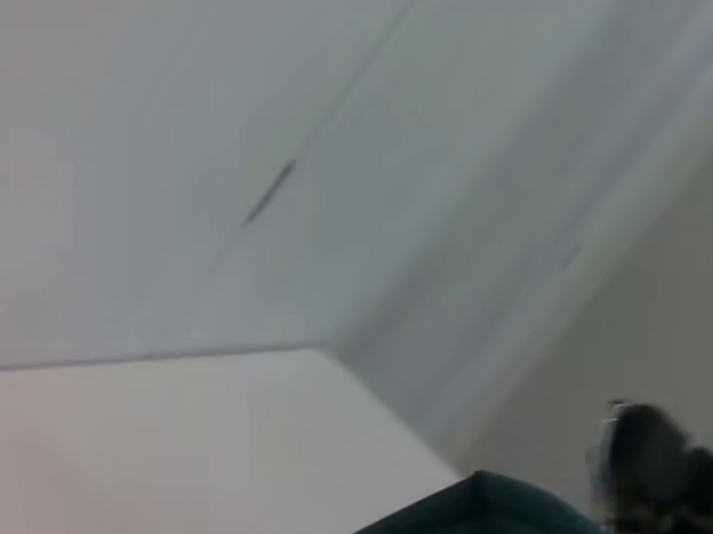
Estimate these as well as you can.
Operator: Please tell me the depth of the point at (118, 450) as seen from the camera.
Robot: 57.0 centimeters
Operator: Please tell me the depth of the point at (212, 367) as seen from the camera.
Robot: 71.6 centimeters
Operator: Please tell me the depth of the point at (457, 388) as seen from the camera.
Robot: 138.1 centimeters
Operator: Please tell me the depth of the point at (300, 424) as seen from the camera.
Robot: 73.6 centimeters
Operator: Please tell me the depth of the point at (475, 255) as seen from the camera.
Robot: 103.3 centimeters
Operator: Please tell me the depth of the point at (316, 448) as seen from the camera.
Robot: 72.2 centimeters
